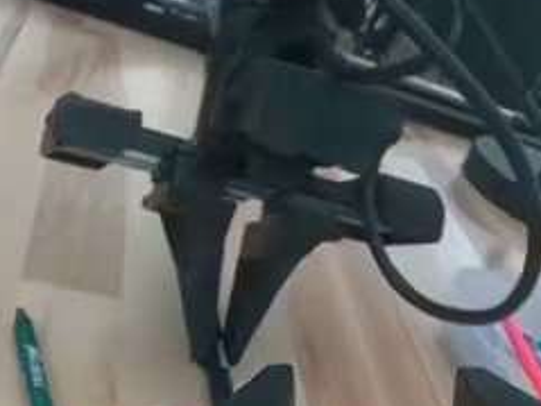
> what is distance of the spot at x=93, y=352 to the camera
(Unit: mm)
311 millimetres
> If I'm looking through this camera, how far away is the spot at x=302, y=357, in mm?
358 millimetres
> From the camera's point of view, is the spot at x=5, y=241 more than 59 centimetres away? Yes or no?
No
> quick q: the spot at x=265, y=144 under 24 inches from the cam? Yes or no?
Yes
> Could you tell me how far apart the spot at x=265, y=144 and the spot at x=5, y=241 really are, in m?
0.144 metres
